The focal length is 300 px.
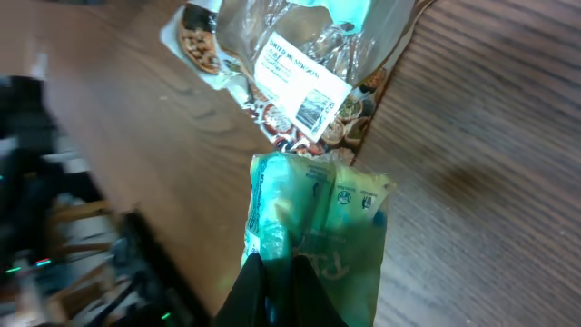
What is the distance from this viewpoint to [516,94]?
124mm

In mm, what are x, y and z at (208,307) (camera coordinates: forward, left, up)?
(317, 86, -157)

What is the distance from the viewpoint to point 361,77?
13.6 centimetres

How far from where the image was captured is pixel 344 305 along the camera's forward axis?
9.7 cm

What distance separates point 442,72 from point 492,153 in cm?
4.4

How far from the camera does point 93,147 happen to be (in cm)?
46.5

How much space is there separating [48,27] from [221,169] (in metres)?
0.503

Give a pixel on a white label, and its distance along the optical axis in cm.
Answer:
(300, 86), 14.8 cm

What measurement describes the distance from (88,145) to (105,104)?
118 millimetres

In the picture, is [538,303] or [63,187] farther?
[63,187]

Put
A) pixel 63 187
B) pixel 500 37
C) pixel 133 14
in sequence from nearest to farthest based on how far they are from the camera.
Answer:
pixel 500 37 < pixel 133 14 < pixel 63 187

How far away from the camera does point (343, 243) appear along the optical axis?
3.78 inches

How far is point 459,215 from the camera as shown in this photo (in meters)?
0.145

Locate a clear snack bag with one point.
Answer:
(273, 32)

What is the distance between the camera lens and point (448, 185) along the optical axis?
0.146m

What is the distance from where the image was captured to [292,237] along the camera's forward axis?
8.8cm

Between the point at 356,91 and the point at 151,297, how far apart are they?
315 mm

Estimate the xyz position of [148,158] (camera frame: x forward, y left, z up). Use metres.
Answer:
(0.350, 0.167, 0.004)

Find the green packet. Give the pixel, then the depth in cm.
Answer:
[313,228], 9.3 cm
